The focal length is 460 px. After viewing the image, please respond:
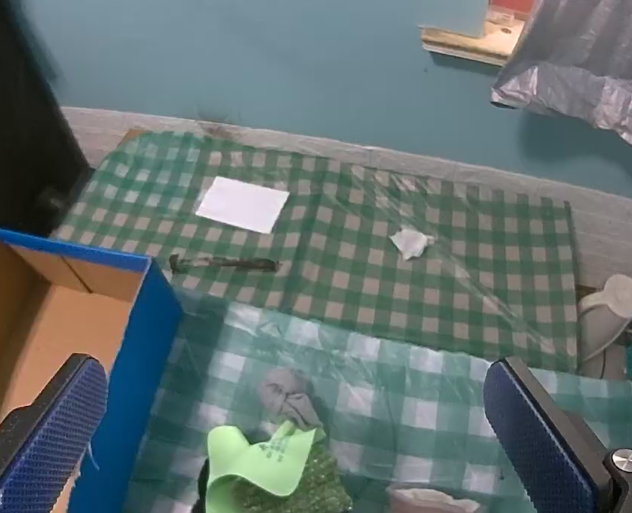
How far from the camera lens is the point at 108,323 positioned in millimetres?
496

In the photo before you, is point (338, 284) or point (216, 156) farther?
point (216, 156)

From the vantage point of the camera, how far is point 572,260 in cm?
88.5

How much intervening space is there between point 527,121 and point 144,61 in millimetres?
871

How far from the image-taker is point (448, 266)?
0.919 m

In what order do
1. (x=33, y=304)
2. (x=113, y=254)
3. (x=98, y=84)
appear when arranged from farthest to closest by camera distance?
(x=98, y=84) → (x=33, y=304) → (x=113, y=254)

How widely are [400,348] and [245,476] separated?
0.703 feet

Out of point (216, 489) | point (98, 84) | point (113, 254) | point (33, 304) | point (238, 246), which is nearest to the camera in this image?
point (216, 489)

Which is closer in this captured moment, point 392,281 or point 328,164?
point 392,281

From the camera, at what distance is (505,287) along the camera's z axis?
0.883 m

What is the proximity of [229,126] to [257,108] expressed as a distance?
110 mm

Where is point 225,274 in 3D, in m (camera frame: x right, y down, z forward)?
(-0.181, 0.037, 0.919)

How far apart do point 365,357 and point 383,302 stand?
417 mm

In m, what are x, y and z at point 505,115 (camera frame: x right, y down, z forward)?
(0.385, -0.279, 0.850)

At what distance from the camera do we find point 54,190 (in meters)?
1.267

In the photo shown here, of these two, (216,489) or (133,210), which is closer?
(216,489)

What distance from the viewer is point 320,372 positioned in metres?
0.465

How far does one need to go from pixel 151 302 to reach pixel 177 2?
2.274ft

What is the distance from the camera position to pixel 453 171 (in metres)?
1.006

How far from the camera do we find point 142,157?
1.110m

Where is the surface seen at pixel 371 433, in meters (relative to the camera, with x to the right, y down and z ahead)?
(0.055, 0.173, 0.429)

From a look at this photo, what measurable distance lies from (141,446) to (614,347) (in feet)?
4.313

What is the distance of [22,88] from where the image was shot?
1.016 meters
